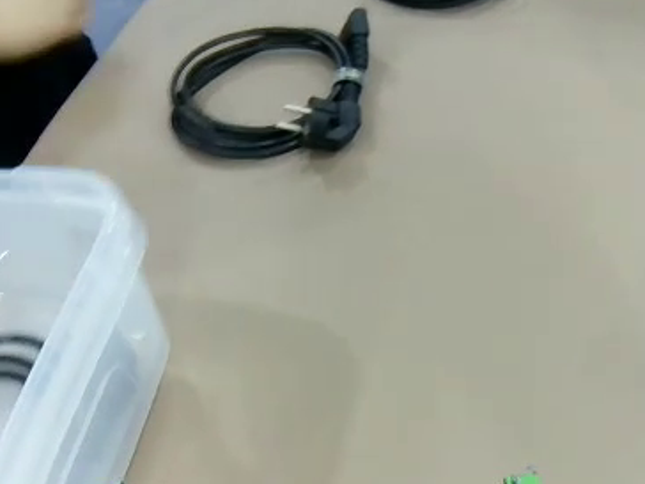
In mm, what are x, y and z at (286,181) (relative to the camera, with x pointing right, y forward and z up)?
(-24, 434, 41)

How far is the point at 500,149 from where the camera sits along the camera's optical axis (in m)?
0.421

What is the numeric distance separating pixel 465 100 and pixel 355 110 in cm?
8.4

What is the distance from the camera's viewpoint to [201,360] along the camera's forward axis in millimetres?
355

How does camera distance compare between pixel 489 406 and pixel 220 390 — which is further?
pixel 220 390

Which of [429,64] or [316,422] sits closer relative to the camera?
[316,422]

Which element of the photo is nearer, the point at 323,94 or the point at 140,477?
the point at 140,477

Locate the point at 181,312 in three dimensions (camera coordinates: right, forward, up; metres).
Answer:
(-0.085, 0.379, -0.042)

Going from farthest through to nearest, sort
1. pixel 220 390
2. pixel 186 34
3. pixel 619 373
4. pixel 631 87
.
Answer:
pixel 186 34 > pixel 631 87 > pixel 220 390 > pixel 619 373

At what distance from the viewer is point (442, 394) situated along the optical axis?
31.7cm

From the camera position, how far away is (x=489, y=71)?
47.9 cm

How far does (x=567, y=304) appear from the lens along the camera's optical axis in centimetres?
33.8

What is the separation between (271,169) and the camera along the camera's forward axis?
1.459 feet

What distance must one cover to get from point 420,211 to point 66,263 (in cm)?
21.6

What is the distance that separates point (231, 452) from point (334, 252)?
0.136 m

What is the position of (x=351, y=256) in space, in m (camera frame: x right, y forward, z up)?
(0.017, 0.385, -0.008)

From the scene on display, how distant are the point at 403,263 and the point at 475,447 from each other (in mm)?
121

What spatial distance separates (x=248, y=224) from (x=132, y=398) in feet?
0.475

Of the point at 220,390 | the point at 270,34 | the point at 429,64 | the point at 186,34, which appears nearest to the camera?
the point at 220,390

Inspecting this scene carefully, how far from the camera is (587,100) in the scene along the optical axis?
0.443 metres

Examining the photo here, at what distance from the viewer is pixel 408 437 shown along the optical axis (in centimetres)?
30.5

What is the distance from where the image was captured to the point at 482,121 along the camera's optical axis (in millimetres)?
443

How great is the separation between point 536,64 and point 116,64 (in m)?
0.380
